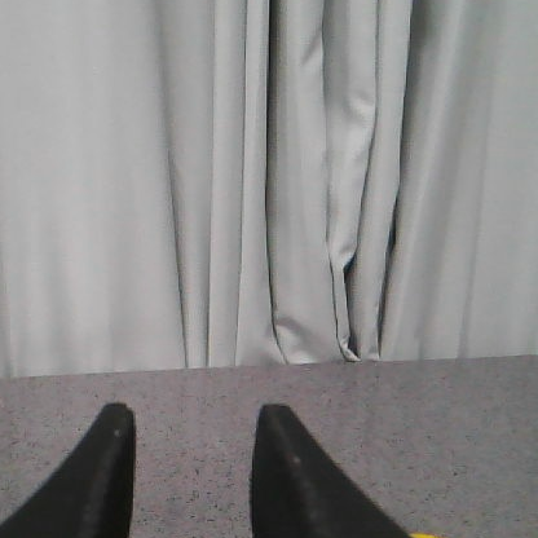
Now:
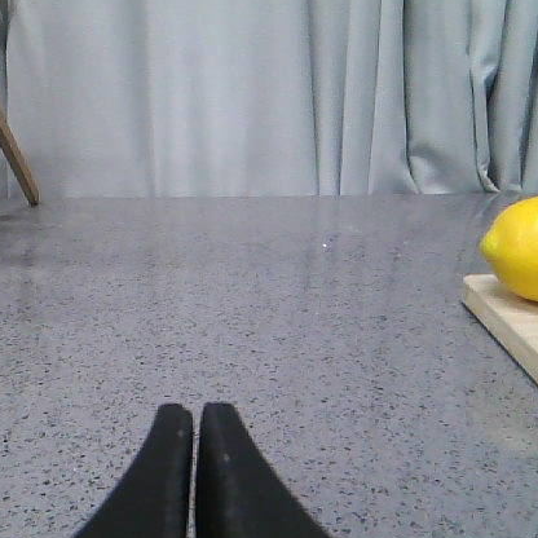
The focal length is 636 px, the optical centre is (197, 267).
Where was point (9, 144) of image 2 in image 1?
out of view
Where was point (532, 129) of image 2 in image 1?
[387, 302]
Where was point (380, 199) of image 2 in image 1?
[248, 377]
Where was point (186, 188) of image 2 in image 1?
[46, 362]
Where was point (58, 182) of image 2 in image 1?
out of view
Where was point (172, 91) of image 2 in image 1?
[28, 264]
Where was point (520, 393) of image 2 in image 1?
out of view
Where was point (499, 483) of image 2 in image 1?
out of view
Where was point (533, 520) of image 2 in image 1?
out of view
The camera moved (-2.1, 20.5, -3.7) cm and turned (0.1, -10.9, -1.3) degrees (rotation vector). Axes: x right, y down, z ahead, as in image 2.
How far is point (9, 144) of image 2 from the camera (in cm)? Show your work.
In image 1: out of view, so can't triangulate
Estimated depth ≈ 63.9 cm
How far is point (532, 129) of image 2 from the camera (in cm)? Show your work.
In image 1: (387, 302)
Lens distortion: small
With the camera's turn undone = (387, 302) rotated by (-0.1, 10.9, 1.3) degrees = (528, 312)
Disparity in y = 312 - 129 = 183 px
Pixels from centre = 312 - 267 = 45 px
Depth = (focal length * move down - pixels from centre * move ahead) / disparity = (636 * 20.5 - 45 * (-3.7)) / 183 = (13038 - (-166.5)) / 183 = 13204.5 / 183 = 72.2 cm
